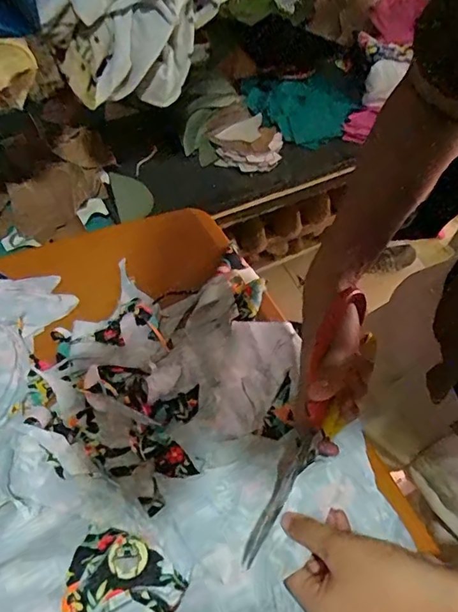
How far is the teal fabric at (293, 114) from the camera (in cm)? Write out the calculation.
Opposite edges: (248, 108), (359, 99)
Physical size ≈ 18.7 cm
Size in pixels = √((359 - 248)² + (108 - 99)²) = 111 px
Focal length ≈ 480 px
Distance = focal length · physical size / size in pixels = 480 · 18.7 / 111 = 80.9 cm
